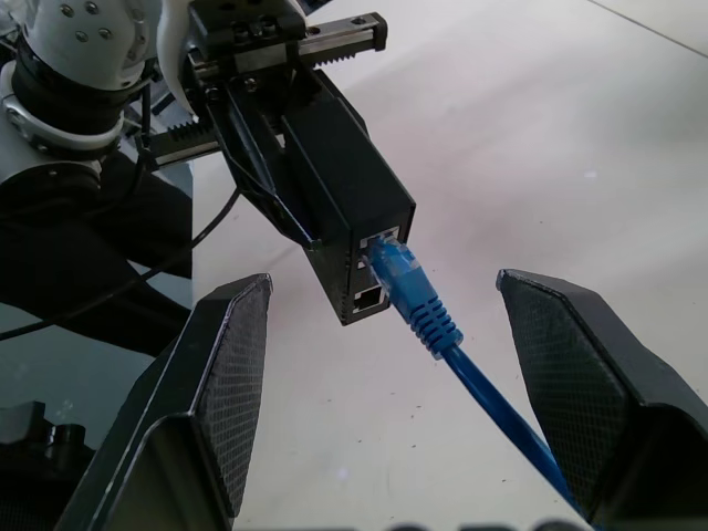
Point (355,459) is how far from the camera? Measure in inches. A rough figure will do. 8
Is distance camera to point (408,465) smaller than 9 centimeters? no
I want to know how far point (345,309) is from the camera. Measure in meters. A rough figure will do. 0.13
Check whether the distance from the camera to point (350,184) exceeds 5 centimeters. yes
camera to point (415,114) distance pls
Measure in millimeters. 348
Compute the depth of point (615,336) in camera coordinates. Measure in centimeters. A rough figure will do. 7
